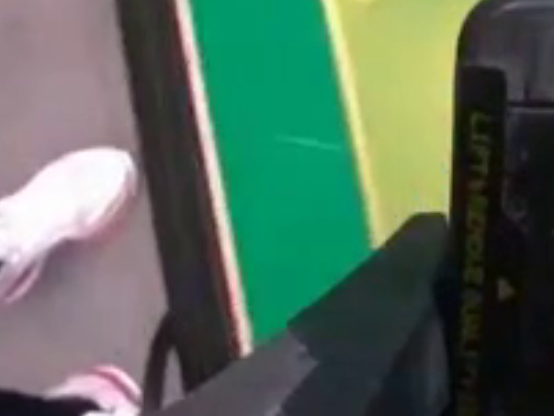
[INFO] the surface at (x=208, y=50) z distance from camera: 0.285 meters
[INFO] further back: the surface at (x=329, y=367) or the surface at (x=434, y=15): the surface at (x=434, y=15)
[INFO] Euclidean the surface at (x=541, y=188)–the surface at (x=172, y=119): 0.217 meters
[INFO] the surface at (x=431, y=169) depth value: 0.211 meters
